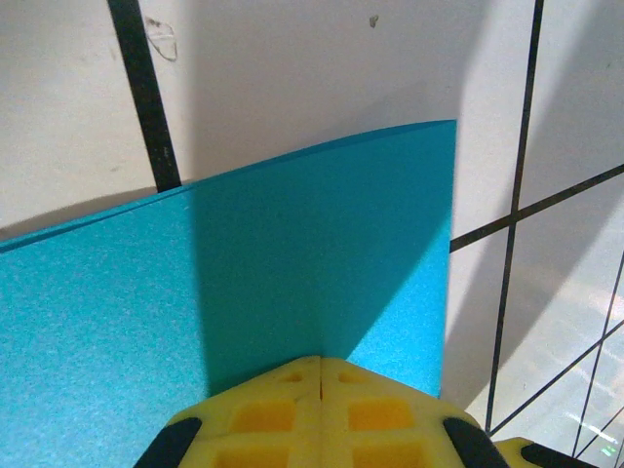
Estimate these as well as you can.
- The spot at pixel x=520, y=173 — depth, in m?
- Roughly 0.116 m
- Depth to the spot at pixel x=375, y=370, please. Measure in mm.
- Roughly 102 mm
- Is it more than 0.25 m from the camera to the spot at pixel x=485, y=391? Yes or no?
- No
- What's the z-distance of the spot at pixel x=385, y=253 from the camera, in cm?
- Roughly 9.0 cm
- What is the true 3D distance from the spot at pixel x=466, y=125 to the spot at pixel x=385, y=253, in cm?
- Roughly 3.9 cm
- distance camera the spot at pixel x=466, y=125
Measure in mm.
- Roughly 96 mm
